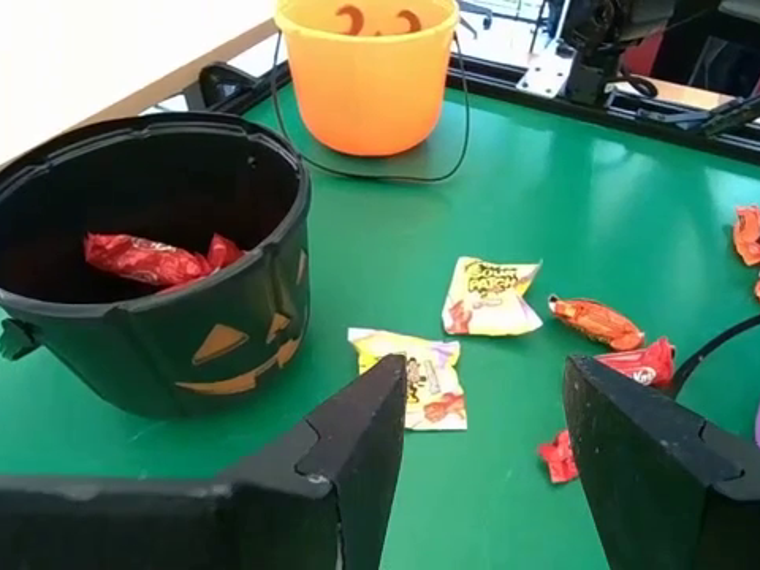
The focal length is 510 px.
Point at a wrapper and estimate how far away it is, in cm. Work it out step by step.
Pixel: (591, 317)
Edges: (549, 298), (641, 344)
Apparent span = √((641 - 549)² + (344 - 298)²) = 103 px
Real span ≈ 7.4 cm
Depth = focal length · real span / apparent span = 510 · 7.4 / 103 = 36.6 cm
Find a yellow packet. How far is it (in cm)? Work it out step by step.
Pixel: (436, 398)
Edges: (407, 336), (407, 428)
Apparent span = 428 - 336 = 92 px
Real span ≈ 6.2 cm
Depth = focal length · real span / apparent span = 510 · 6.2 / 92 = 34.4 cm
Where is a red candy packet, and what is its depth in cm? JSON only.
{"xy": [157, 263], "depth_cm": 35.4}
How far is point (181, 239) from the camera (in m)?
0.383
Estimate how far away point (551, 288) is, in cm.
42.5
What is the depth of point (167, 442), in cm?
31.8
